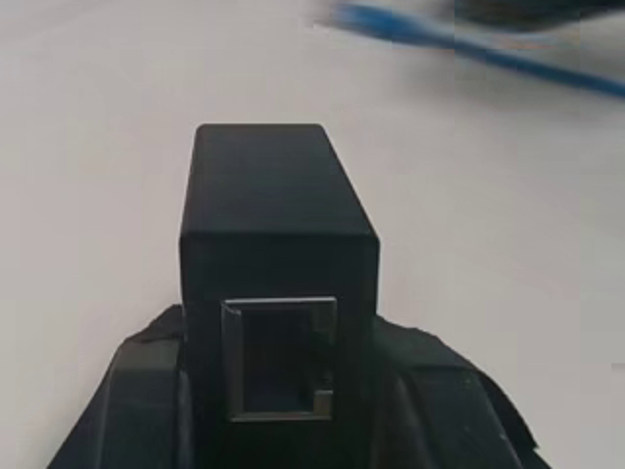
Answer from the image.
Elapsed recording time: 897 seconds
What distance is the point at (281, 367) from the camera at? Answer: approx. 3.1 in
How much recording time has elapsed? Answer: The elapsed recording time is 897 seconds.
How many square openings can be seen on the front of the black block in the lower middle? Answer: There is one square opening.
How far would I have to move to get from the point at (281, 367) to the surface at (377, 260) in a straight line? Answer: approx. 0.6 in
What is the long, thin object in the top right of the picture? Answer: A blurry blue cable or cord
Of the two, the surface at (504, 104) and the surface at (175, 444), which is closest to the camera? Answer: the surface at (175, 444)
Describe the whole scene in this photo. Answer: A black, block-shaped device with a metal-rimmed square opening sits at the bottom centre, with dark gripper parts on both sides. Behind it is a plain, pale surface. A blurry blue strand and a dark shape appear at the upper right.
